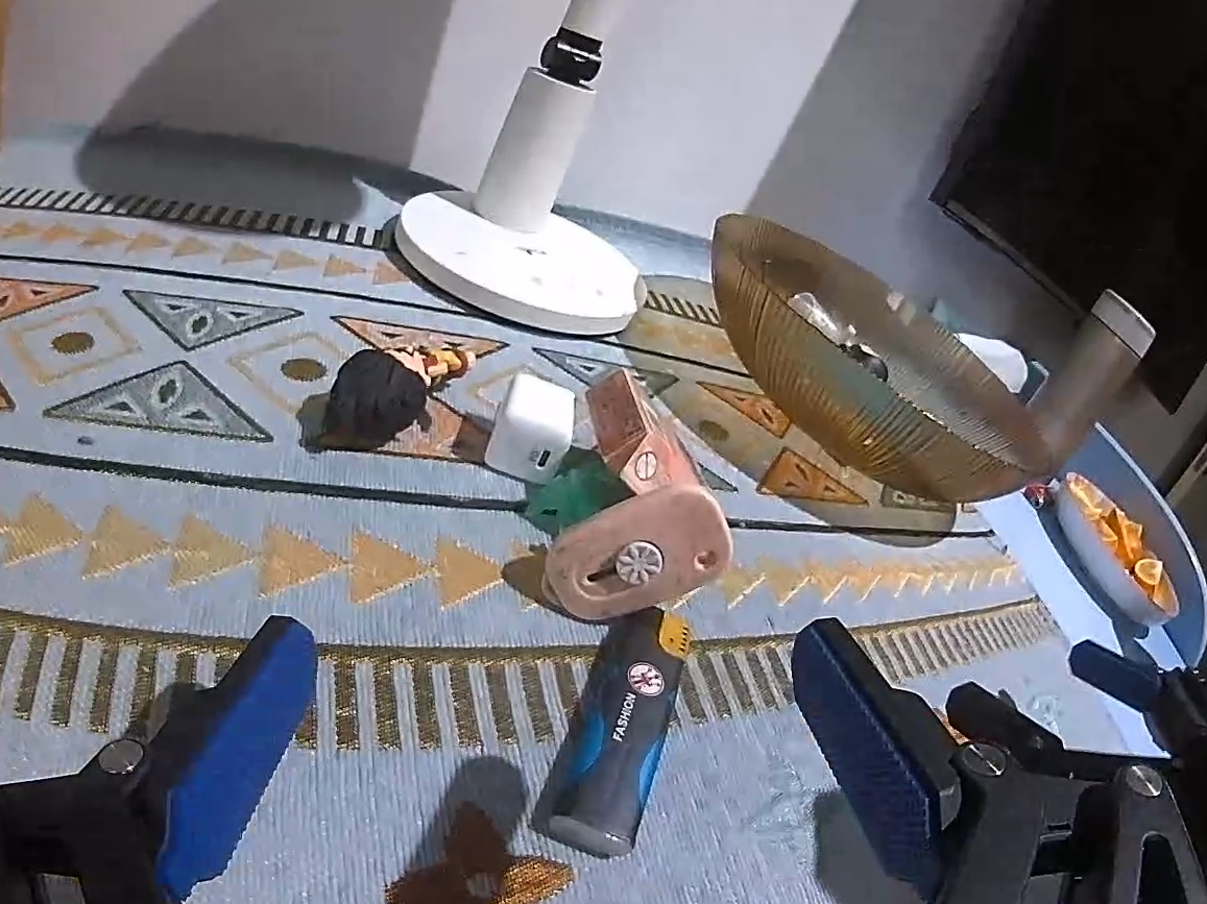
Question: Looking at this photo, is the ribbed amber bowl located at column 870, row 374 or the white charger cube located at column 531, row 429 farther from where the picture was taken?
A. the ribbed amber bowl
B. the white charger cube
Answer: A.

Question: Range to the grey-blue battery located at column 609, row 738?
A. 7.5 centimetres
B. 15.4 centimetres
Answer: B.

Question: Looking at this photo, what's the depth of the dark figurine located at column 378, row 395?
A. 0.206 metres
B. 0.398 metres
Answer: A.

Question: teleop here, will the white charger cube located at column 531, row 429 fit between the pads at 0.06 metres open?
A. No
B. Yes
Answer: B.

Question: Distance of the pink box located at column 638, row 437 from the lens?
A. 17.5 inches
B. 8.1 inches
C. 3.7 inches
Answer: B.

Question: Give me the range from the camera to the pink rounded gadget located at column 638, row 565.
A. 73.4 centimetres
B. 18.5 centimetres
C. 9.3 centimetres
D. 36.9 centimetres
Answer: B.

